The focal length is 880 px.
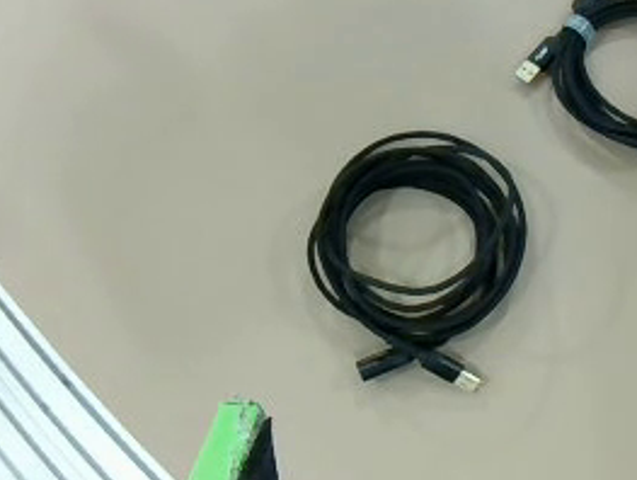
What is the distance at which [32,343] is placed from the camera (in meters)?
0.736

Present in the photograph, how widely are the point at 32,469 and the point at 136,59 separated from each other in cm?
35.0

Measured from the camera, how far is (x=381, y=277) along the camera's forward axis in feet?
1.730

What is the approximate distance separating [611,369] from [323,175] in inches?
8.47

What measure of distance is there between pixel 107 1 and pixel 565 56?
0.343 metres

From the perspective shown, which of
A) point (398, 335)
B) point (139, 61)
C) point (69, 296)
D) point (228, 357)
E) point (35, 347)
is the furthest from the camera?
point (35, 347)

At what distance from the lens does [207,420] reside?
1.729ft

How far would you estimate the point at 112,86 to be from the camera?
61.4cm

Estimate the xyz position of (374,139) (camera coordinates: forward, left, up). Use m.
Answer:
(0.555, -0.035, 0.064)

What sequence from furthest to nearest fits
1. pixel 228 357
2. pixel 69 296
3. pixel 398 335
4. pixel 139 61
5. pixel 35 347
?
pixel 35 347, pixel 139 61, pixel 69 296, pixel 228 357, pixel 398 335

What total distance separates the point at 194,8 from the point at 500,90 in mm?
231

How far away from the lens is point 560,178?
520 millimetres

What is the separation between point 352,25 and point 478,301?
21.5 cm

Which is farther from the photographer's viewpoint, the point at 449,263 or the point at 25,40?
the point at 25,40

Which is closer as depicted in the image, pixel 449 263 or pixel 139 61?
pixel 449 263

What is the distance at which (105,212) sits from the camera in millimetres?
585

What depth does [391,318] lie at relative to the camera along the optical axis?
494 mm

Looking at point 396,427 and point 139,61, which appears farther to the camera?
point 139,61

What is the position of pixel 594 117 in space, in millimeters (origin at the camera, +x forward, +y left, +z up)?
(507, -166, 74)

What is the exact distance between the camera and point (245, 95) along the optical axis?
58.6 centimetres

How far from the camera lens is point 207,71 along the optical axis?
23.57 inches

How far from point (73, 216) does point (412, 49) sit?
0.841 ft

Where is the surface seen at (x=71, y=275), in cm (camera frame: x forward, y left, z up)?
(57.7, 16.7, -2.4)
